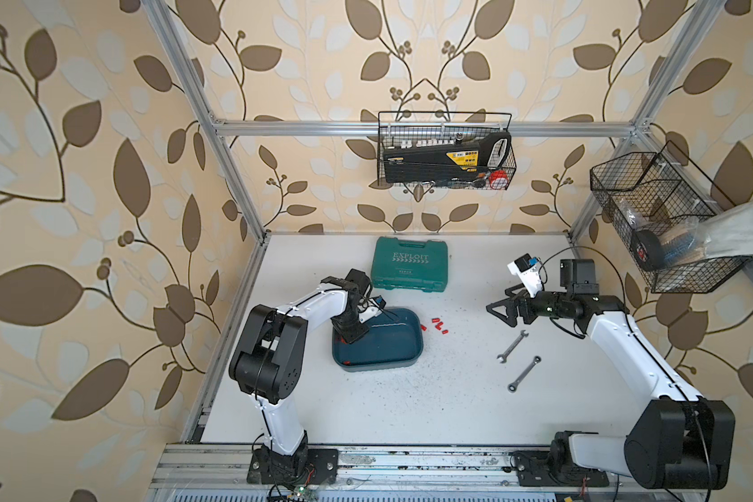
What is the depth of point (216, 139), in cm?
95.0
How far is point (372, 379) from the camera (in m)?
0.889
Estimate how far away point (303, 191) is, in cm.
112.2
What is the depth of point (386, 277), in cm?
103.8
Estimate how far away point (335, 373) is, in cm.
89.1
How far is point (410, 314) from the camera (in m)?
0.944
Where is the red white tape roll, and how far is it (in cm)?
(498, 179), 87.5 cm
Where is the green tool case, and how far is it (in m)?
(397, 264), 1.081 m
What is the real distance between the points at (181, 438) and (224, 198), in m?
0.695
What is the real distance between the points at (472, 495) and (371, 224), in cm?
87.3
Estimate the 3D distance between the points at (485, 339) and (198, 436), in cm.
79.4
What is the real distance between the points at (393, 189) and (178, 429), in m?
0.909
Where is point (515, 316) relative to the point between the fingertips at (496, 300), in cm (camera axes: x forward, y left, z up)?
-10.1, -1.0, -2.5
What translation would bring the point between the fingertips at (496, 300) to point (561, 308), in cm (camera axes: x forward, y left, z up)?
-13.4, -9.4, -0.3
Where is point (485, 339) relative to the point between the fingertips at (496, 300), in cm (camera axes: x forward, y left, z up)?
14.5, -1.2, -12.9
